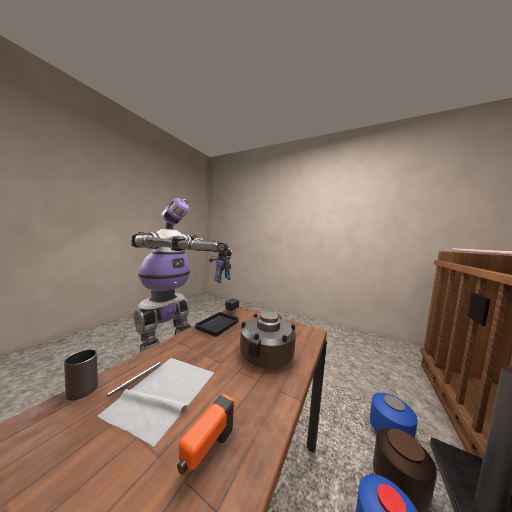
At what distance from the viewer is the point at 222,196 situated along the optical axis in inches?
155.94

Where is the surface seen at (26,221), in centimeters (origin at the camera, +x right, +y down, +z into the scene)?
(-236.4, -35.5, 191.9)

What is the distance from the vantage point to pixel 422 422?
4.663 feet

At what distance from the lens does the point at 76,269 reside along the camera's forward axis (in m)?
2.302

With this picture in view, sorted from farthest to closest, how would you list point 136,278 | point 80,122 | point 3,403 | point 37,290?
point 136,278
point 80,122
point 37,290
point 3,403

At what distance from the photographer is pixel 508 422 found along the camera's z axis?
0.804 metres

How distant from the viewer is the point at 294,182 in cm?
320.9

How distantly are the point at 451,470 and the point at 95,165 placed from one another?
4163mm

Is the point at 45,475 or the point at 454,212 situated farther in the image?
the point at 454,212

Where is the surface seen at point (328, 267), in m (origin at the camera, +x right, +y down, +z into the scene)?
(1.177, 0.187, 3.026)

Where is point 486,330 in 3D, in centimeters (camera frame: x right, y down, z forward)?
(225.1, 72.7, 181.9)

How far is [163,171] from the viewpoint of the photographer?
3.163m

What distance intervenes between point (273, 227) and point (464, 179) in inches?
99.17

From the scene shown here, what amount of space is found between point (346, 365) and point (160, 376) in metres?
2.026

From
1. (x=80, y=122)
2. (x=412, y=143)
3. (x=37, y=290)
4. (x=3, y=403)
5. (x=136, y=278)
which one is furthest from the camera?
(x=136, y=278)

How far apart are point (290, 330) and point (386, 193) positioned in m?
2.700

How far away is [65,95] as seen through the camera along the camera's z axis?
2.072 m

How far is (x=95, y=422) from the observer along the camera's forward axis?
0.526m

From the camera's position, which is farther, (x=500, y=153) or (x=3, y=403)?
(x=500, y=153)

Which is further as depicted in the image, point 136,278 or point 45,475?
point 136,278

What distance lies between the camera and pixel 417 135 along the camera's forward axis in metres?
2.410

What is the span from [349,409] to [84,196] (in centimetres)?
356.7

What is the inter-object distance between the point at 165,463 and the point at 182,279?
1266 mm
